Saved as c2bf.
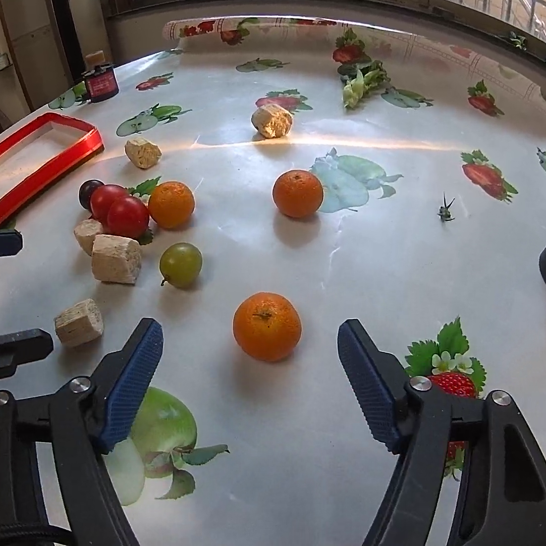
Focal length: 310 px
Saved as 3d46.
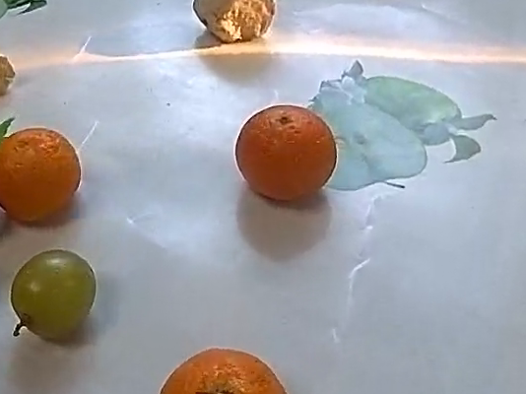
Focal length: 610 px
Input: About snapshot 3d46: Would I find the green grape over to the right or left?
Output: left
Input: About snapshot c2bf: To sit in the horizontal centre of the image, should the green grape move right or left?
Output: right
